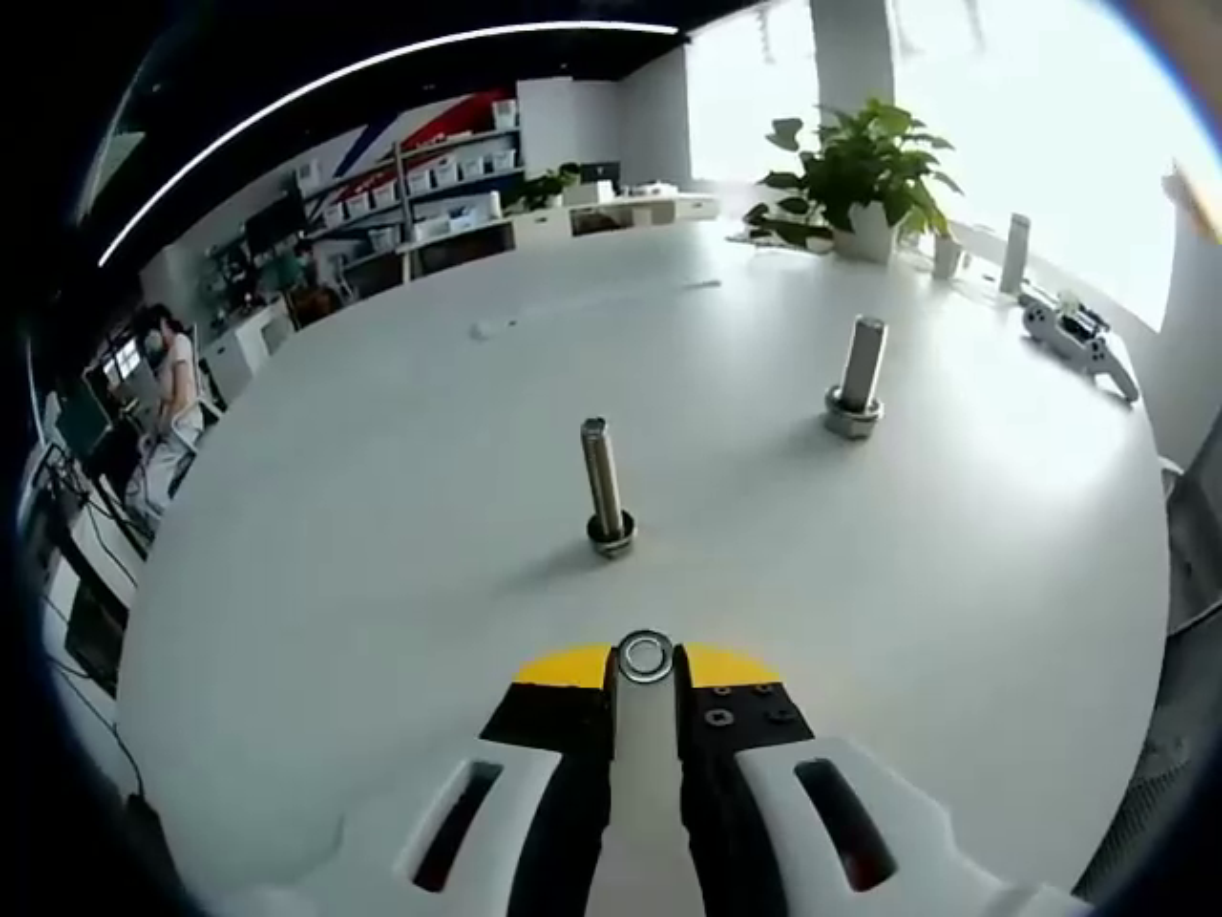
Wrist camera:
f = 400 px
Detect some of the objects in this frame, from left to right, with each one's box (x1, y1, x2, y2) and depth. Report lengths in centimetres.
white storage bin: [346, 193, 372, 220], 289.2 cm
white storage bin: [370, 225, 399, 252], 327.9 cm
white storage bin: [372, 181, 397, 208], 300.2 cm
white storage bin: [432, 160, 458, 187], 320.3 cm
white storage bin: [460, 157, 487, 181], 327.0 cm
white cabinet: [512, 208, 573, 250], 240.1 cm
green potted plant: [516, 162, 580, 212], 258.1 cm
green potted plant: [745, 99, 960, 264], 50.2 cm

